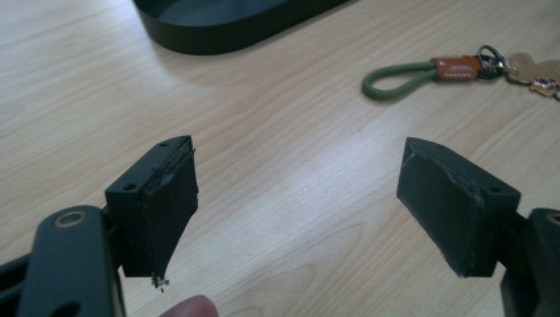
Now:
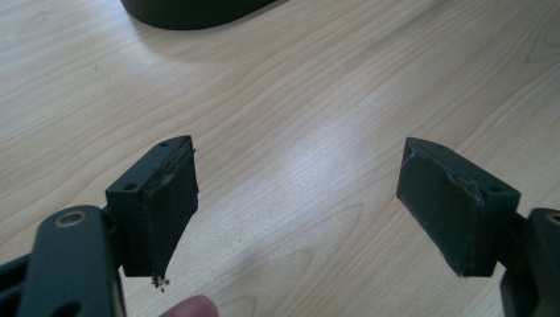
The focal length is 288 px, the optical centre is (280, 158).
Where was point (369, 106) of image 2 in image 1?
[371, 131]
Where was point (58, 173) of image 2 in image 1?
[84, 186]
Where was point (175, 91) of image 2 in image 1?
[191, 113]
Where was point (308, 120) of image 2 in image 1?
[314, 143]
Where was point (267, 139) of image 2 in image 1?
[276, 160]
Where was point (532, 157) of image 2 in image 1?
[523, 184]
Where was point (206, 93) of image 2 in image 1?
[221, 115]
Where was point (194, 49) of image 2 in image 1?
[210, 73]
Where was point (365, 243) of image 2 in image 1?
[365, 261]
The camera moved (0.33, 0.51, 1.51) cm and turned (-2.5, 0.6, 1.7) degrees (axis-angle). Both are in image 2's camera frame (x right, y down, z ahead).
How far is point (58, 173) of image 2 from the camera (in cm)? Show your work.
Match in image 1: (84, 186)
Lens distortion: small
Corrected for the turn = (84, 186) rotated by (2.5, -0.6, -1.7) degrees = (81, 179)
Shift in x = 81 − 58 = 23 px
Pixels from centre = 81 − 280 = -199 px
Depth = (focal length × move right − pixels from centre × move ahead) ÷ shift = (288 × 0.33 − (-199) × 1.51) ÷ 23 = (95.04 − (-300.49)) ÷ 23 = 395.53 ÷ 23 = 17.2 cm
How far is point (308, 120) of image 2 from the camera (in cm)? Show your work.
Match in image 1: (314, 143)
Lens distortion: small
Corrected for the turn = (314, 143) rotated by (2.5, -0.6, -1.7) degrees = (310, 129)
Shift in y = 129 − 120 = 9 px, too small to triangulate
Estimated depth ≈ 19.4 cm
